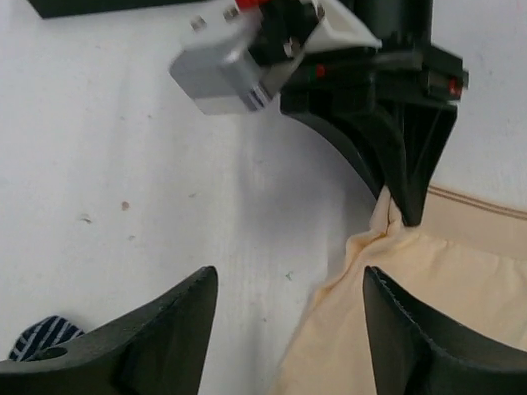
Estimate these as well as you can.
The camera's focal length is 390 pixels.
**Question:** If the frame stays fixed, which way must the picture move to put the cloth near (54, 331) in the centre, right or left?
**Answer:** right

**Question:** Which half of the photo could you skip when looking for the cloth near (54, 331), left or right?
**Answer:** right

